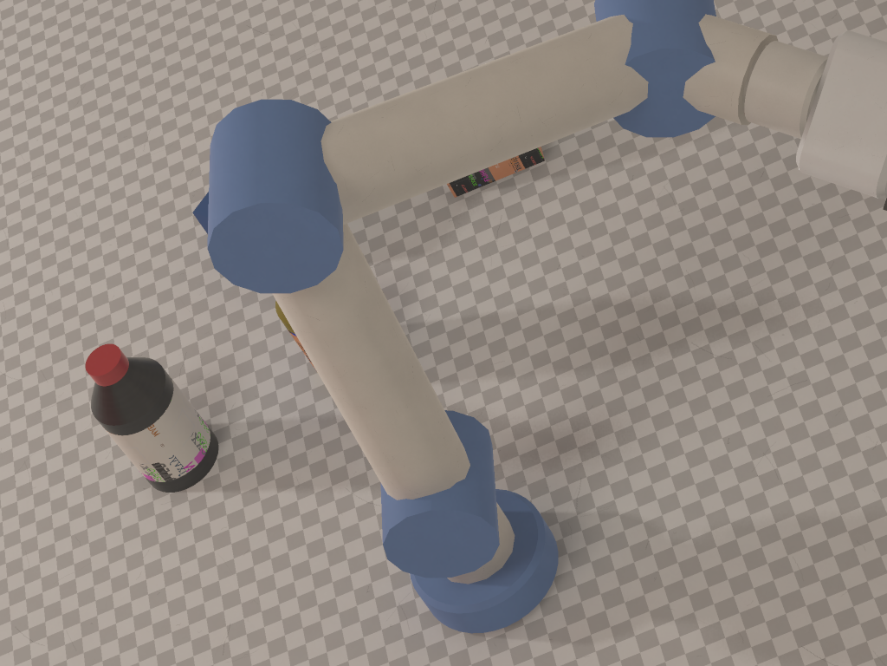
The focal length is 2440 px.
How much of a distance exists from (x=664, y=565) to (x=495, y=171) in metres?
0.42

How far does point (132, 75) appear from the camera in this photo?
225.0 cm

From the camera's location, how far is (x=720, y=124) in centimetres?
192.6

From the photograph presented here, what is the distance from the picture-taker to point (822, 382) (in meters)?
1.73

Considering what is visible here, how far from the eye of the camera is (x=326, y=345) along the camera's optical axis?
1.50 meters

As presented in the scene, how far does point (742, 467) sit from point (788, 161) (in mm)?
282

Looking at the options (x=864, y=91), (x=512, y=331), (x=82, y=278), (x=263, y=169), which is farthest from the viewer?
(x=82, y=278)

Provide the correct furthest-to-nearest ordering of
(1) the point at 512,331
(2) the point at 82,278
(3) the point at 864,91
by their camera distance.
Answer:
(2) the point at 82,278 > (1) the point at 512,331 > (3) the point at 864,91

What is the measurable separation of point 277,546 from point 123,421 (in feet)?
0.49

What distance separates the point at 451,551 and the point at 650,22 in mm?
381

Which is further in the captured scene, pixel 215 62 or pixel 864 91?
pixel 215 62

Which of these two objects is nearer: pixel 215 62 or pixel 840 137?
pixel 840 137

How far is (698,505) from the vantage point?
170.9 cm

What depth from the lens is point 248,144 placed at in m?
1.42

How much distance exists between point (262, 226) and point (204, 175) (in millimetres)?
737

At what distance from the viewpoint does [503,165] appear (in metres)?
1.97

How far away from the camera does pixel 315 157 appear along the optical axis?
142.1cm

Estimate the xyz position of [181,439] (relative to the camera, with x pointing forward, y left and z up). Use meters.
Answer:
(1.874, 0.201, -0.081)

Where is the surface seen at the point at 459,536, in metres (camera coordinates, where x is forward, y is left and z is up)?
(1.634, -0.011, -0.136)

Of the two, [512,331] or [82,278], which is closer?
[512,331]

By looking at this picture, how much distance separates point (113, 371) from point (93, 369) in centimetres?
1.7

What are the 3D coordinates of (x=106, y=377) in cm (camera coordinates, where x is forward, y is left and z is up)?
(182.5, 25.2, -3.3)

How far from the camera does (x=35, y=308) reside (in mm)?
2103
